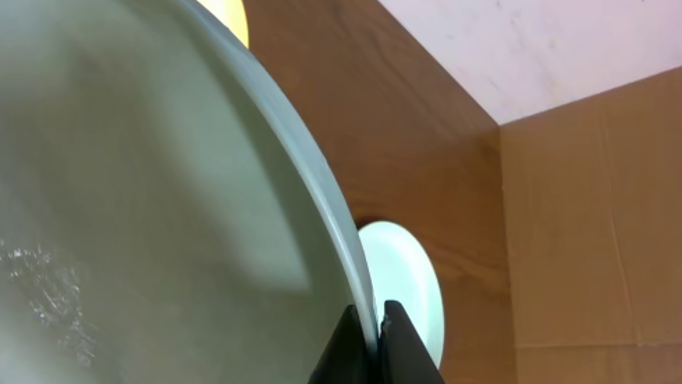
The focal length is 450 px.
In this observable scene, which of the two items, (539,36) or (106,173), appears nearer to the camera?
(106,173)

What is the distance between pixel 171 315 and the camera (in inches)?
5.32

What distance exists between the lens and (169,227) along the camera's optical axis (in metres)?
0.124

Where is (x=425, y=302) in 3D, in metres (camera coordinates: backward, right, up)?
(-0.525, 0.098, -0.128)

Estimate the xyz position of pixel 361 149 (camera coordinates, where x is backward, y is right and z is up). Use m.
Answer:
(-0.522, 0.024, 0.050)

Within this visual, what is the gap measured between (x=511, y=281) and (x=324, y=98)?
0.456 m

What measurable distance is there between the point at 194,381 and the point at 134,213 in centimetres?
5.5

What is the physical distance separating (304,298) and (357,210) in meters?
0.378

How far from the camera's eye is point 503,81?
0.758 meters

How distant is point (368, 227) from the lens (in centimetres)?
48.7

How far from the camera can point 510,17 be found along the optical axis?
63.5 centimetres

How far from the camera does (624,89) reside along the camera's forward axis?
2.383ft

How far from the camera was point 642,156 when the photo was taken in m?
0.669

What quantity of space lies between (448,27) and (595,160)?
326 millimetres

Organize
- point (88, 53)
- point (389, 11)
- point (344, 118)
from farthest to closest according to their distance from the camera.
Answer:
point (389, 11), point (344, 118), point (88, 53)

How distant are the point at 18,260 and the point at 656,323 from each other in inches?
27.36

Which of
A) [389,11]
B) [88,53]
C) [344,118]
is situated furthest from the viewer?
[389,11]

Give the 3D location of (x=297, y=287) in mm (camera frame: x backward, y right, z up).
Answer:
(-111, -10, -23)

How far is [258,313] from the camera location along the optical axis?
12.1 centimetres

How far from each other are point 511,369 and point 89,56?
70.9cm

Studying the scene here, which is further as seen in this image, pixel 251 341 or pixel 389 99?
pixel 389 99

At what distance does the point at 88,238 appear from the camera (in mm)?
136

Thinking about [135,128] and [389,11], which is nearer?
[135,128]
